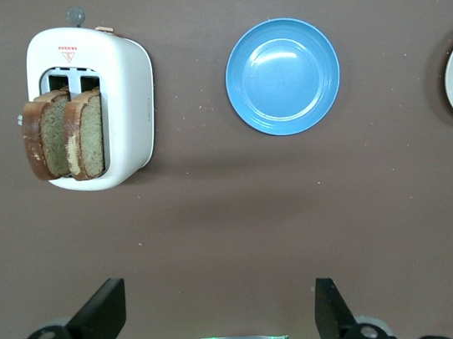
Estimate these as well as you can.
1. Turning the photo 90 degrees so its left edge becomes the bottom, would the white rounded two-slot toaster be below or above the gripper?
below
2. Could the gripper sweep through the whole left half of the photo and hit the white rounded two-slot toaster?
yes
